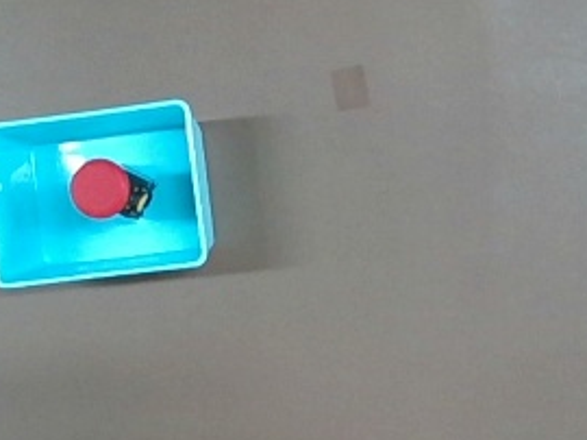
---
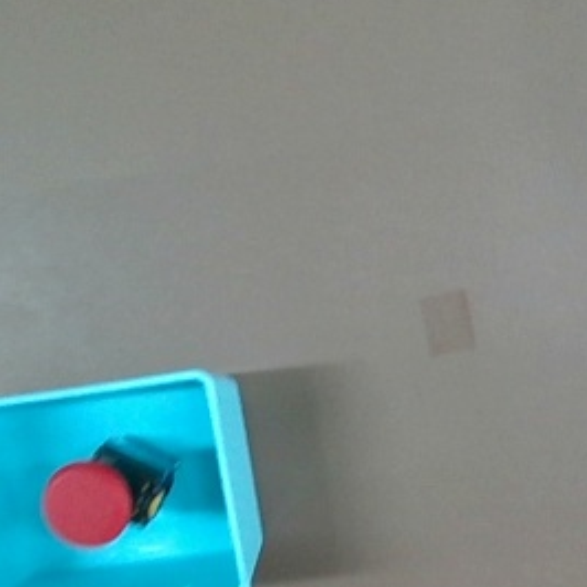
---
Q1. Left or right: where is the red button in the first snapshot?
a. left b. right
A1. a

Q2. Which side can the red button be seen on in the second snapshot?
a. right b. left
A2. b

